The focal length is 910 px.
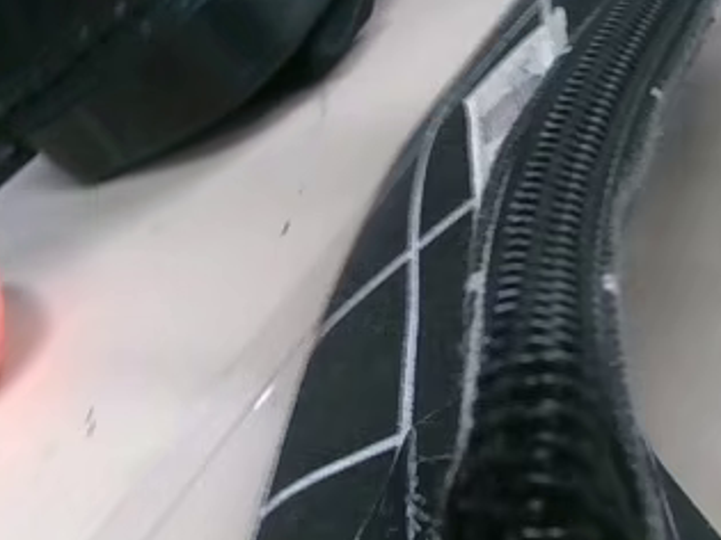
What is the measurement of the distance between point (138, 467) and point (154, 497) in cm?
1.8

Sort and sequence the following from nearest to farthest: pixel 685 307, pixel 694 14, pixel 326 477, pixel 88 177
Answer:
1. pixel 694 14
2. pixel 326 477
3. pixel 685 307
4. pixel 88 177

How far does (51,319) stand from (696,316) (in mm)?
274

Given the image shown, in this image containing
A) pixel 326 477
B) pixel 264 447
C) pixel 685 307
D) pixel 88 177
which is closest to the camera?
pixel 326 477

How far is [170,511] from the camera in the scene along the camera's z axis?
0.655 feet

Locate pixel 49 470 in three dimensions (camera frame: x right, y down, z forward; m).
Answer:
(-0.087, 0.056, 0.252)

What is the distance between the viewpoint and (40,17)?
387 mm

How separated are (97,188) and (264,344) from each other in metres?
0.273

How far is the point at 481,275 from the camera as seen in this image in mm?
67

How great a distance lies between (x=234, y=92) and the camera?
0.385 m

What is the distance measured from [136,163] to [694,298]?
1.138 feet

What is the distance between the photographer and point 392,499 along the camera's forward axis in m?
0.072

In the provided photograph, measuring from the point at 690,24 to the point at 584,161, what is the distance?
37mm

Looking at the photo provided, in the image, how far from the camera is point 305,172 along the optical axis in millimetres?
329

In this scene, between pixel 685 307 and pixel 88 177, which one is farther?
pixel 88 177

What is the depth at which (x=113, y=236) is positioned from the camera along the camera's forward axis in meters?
0.402

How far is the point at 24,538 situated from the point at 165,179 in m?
0.227

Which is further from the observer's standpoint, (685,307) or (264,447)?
(264,447)

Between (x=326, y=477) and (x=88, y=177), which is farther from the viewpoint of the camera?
(x=88, y=177)

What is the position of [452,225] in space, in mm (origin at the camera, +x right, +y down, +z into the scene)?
(14, -7, 140)

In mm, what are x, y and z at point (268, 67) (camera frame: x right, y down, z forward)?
(-37, -81, 381)

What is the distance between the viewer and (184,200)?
38.6cm

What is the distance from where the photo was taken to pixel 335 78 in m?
0.402
